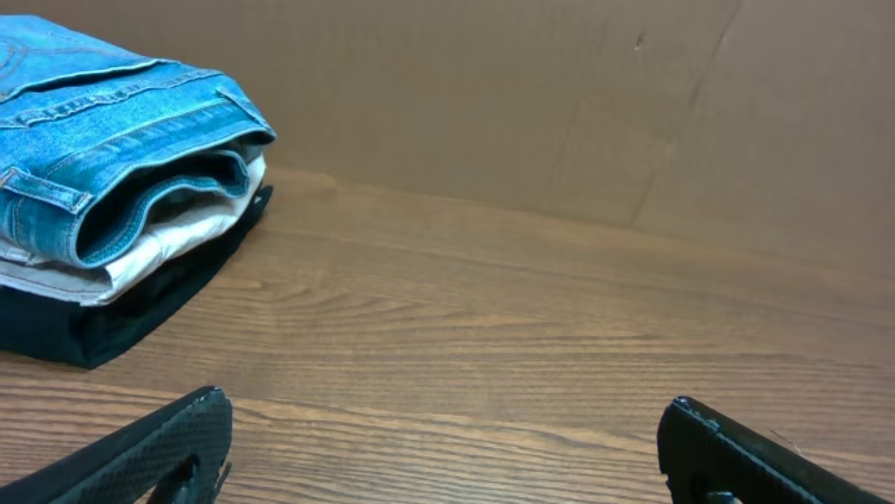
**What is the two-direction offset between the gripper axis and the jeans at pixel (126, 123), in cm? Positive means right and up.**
(-20, 2)

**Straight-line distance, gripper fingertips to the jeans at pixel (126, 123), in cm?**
30

